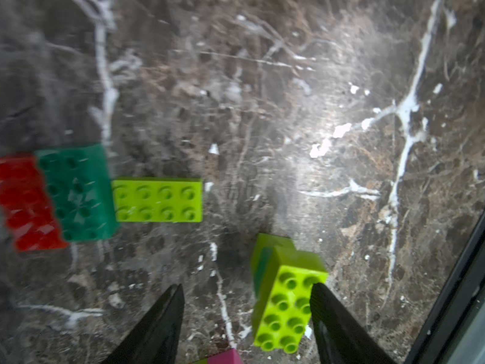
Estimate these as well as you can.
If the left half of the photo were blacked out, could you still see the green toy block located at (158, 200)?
No.
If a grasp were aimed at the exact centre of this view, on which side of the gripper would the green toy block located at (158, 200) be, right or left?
Left.
